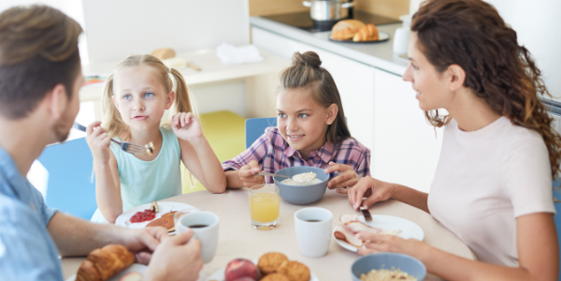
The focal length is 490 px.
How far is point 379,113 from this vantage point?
228 centimetres

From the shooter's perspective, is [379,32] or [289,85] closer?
[289,85]

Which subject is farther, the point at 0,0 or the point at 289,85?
the point at 0,0

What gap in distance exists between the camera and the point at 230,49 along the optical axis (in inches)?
115

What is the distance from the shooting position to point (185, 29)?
2.96 meters

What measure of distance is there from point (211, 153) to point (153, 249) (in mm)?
480

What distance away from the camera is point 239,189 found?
1.31 m

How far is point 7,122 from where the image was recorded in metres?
0.76

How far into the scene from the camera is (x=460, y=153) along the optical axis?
109 centimetres

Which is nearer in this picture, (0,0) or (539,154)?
(539,154)

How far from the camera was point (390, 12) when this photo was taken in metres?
3.04

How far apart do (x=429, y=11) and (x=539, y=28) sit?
2.96 feet

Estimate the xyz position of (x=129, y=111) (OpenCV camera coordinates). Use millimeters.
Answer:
(-417, -79, 1363)

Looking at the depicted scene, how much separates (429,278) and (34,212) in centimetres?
67

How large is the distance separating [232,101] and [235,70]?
27.1 inches

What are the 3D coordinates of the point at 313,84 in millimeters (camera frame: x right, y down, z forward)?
(98, -164, 1456)

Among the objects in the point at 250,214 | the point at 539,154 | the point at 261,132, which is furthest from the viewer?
the point at 261,132

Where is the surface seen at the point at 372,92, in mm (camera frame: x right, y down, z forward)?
(424, -222, 2270)

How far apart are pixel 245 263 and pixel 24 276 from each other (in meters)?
0.32

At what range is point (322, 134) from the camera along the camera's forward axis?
4.95 ft

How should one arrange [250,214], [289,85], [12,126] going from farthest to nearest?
[289,85] > [250,214] > [12,126]

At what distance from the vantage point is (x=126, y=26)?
110 inches

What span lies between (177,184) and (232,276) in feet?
2.53
